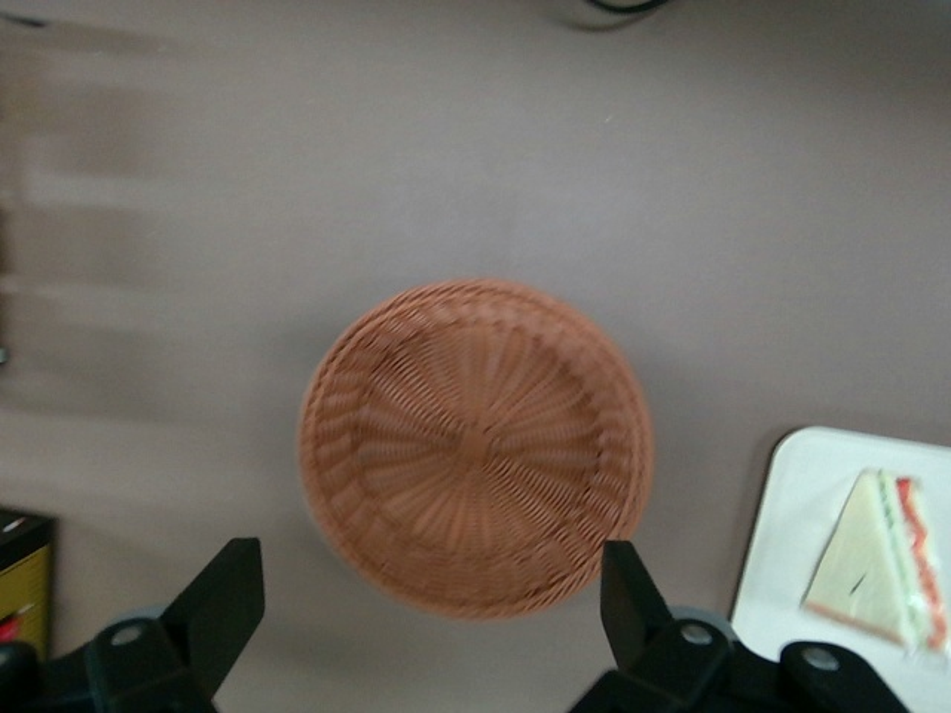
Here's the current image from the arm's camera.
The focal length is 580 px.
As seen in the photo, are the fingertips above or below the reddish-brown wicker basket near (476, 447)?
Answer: below
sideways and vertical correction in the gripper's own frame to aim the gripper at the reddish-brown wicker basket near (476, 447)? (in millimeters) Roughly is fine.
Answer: right by 11 mm, down by 80 mm
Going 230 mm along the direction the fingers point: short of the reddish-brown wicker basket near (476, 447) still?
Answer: yes
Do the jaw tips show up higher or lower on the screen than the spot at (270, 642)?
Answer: higher
